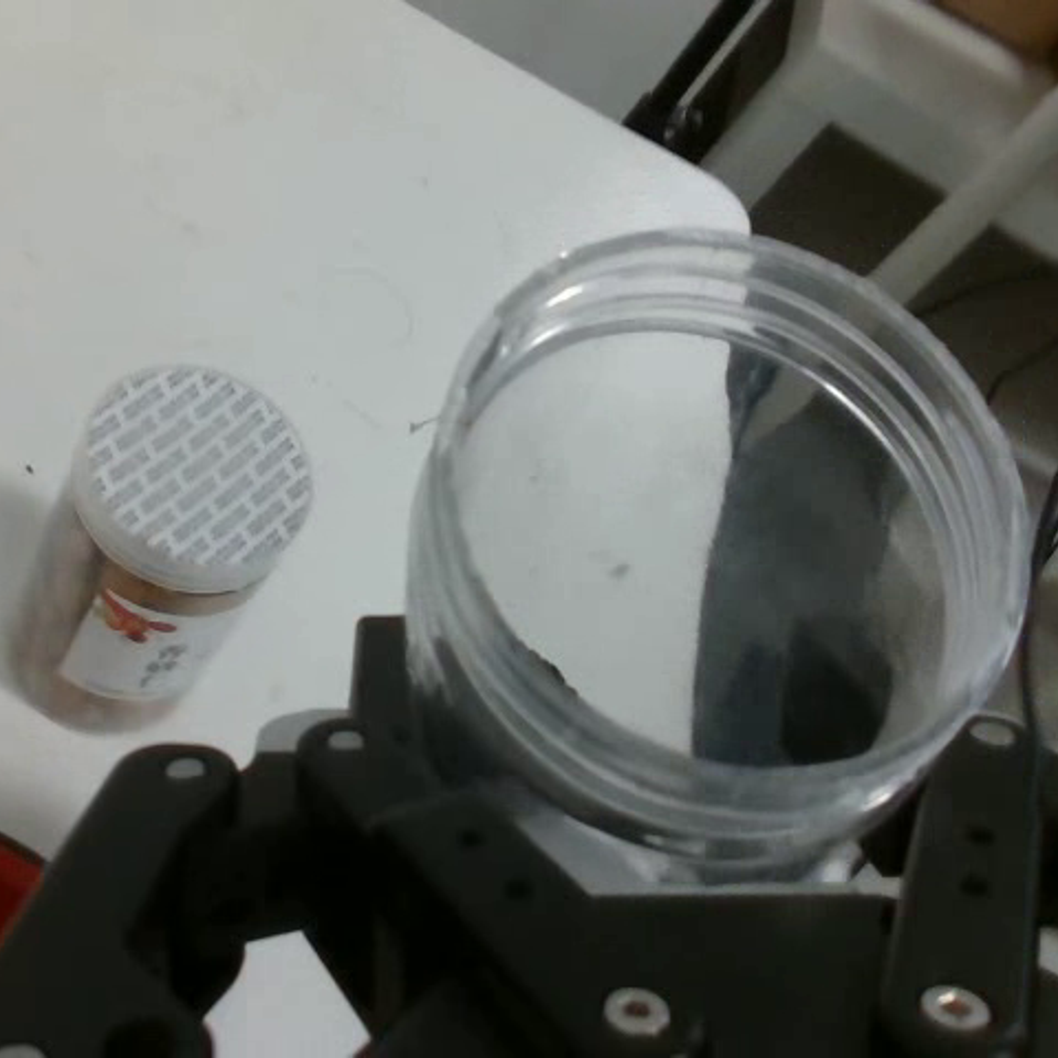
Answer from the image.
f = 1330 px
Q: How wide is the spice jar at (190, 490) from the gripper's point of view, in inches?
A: 2.3in
